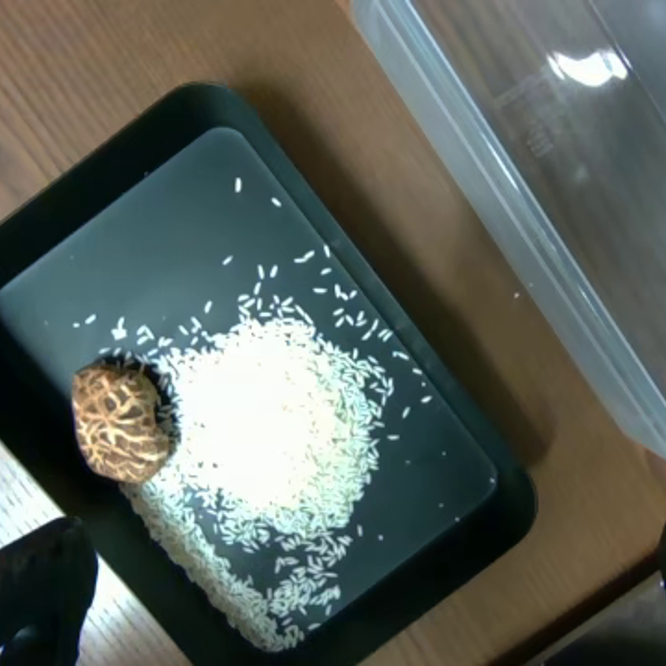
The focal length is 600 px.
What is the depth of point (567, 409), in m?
0.34
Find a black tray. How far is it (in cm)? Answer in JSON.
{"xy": [8, 339], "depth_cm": 31.4}
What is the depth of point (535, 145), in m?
0.32
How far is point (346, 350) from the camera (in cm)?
32.4
